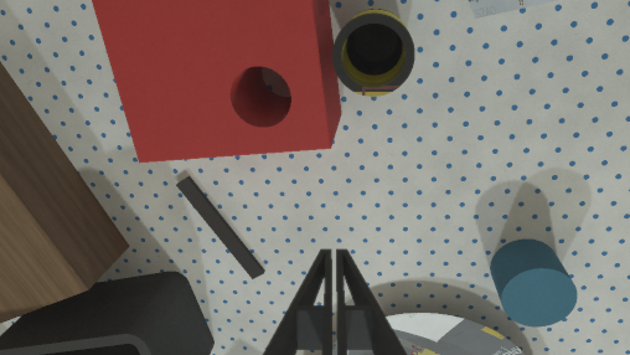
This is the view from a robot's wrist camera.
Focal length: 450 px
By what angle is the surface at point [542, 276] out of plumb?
90°
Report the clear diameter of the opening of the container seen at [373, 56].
0.028 m
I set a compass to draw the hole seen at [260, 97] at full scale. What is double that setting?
0.029 m
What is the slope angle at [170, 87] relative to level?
0°
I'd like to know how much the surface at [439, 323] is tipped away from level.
20°
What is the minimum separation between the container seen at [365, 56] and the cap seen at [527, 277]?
0.136 m
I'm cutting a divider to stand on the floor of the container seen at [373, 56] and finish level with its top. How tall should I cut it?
0.054 m
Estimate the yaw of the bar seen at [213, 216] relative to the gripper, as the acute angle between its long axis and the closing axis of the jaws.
57°
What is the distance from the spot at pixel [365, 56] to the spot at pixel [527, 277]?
0.156 m
